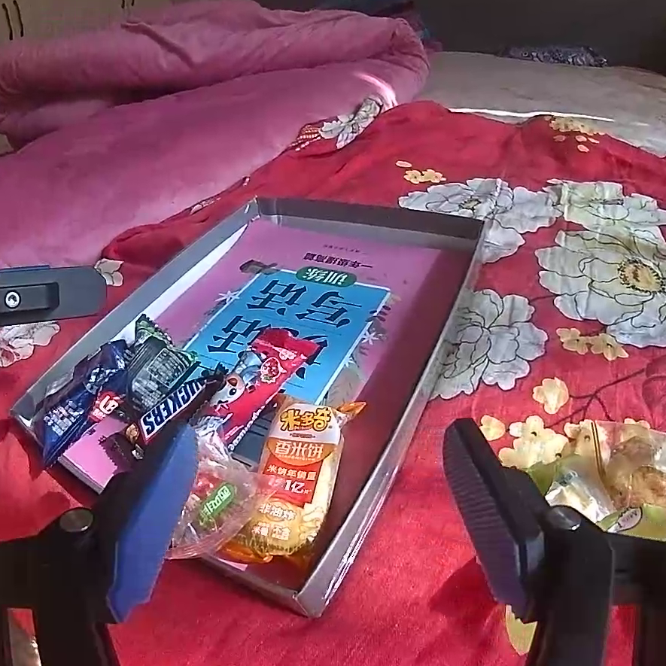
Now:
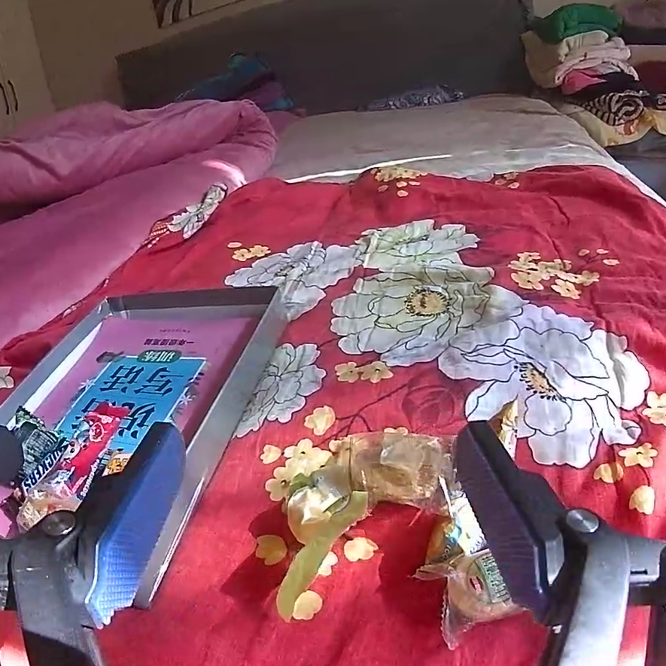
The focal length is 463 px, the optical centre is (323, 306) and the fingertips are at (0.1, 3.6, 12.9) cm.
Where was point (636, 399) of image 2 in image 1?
out of view
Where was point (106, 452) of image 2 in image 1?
[277, 397]
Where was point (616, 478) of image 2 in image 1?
out of view
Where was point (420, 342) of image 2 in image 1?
[645, 321]
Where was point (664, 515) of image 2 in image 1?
out of view
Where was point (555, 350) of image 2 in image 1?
out of view
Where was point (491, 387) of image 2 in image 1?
out of view
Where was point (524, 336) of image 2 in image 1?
out of view
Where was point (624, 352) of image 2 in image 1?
out of view
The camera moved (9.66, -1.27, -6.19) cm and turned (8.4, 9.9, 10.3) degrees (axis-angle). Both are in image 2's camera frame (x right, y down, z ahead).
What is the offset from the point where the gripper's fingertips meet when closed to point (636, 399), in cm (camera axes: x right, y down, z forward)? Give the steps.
Same point in image 1: out of view, so can't triangulate
Estimated depth: about 25.1 cm
Right of the camera: about 20.7 cm
Down from the camera: about 6.2 cm
Offset = (right, down, depth) - fingertips = (20.7, 6.2, 25.1) - (0.1, 3.6, 12.9) = (20.6, 2.6, 12.2) cm
Between the fingers? no
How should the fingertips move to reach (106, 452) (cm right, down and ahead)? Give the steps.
Same point in image 1: (277, 397)
Lens distortion: too large to triangulate
Estimated depth: about 27.9 cm
Right of the camera: about -14.8 cm
Down from the camera: about 10.0 cm
Offset = (right, down, depth) - fingertips = (-14.8, 10.0, 27.9) - (0.1, 3.6, 12.9) = (-14.9, 6.4, 15.0) cm
Between the fingers? no
